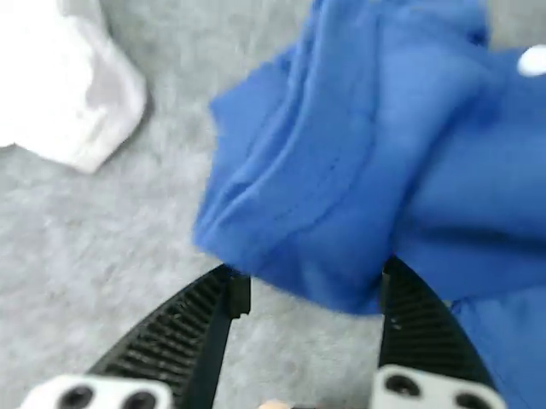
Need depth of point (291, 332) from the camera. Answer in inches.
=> It's 6.6 inches away.
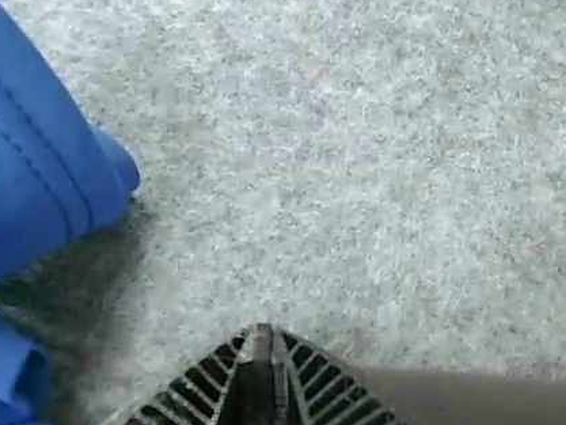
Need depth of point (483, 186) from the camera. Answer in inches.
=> It's 6.3 inches away.
